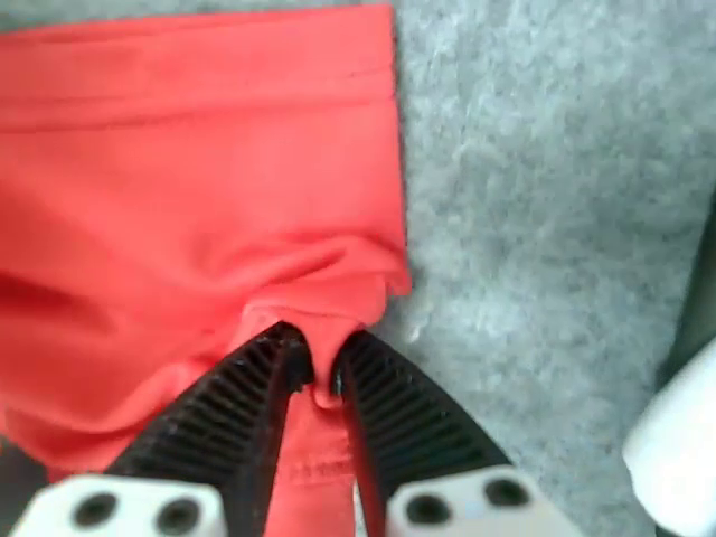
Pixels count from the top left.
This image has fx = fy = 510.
How far is it from the spot at pixel (468, 24) over to the red shirt at (201, 190)?

7 centimetres

How much distance lies between the spot at pixel (602, 25) and the spot at pixel (25, 56), point to point?

12 centimetres

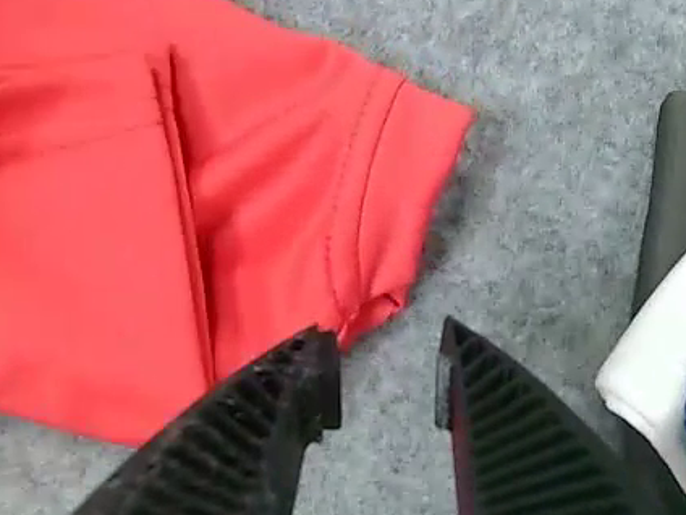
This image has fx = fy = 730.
How far is it from the spot at pixel (568, 125) over to the red shirt at (75, 245)?

14 centimetres

How much distance lies between the spot at pixel (261, 227) and the spot at pixel (135, 165), point to point?

3 centimetres

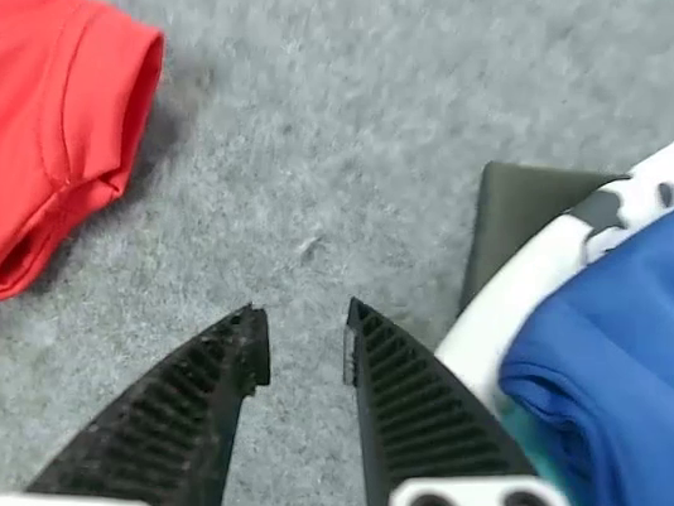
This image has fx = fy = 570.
How far is it from the blue shirt at (629, 381) over to the spot at pixel (197, 37)?

19 centimetres

How much distance lies between the spot at pixel (256, 222) and the spot at pixel (253, 297), point to point?

3 centimetres

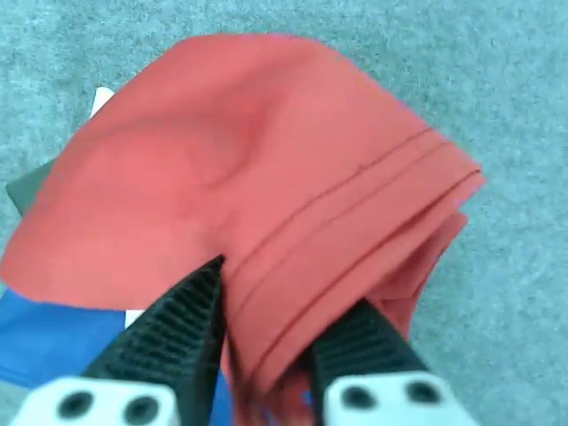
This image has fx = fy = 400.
How far is it from the spot at pixel (355, 21) over to the spot at pixel (373, 405)?

29 centimetres

How much distance lies between the spot at pixel (447, 290) and the spot at pixel (535, 183), point to point?

12 centimetres

